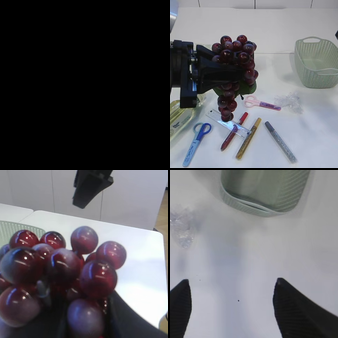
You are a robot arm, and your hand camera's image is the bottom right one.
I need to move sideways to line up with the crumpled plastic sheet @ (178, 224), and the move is 10.6 cm to the left.
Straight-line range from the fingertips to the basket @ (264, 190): 31.6 cm.
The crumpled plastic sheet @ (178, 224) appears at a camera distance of 35.6 cm.
